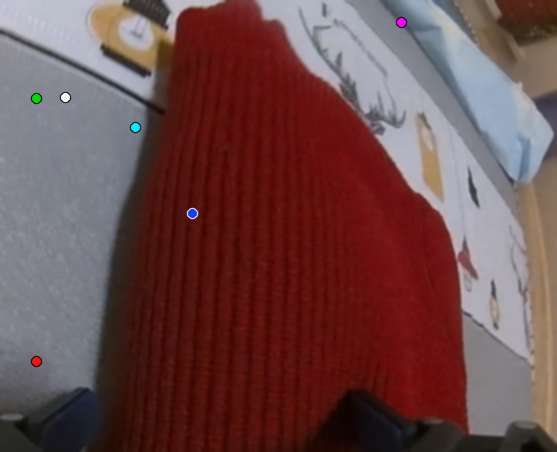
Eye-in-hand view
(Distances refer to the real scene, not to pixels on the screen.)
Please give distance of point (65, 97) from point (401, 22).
~61.7 cm
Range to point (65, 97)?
~20.7 cm
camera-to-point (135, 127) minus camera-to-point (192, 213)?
~5.2 cm
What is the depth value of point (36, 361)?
~16.4 cm
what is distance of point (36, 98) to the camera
~19.5 cm
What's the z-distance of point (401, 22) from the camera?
~65.4 cm
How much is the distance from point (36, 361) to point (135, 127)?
~13.9 cm
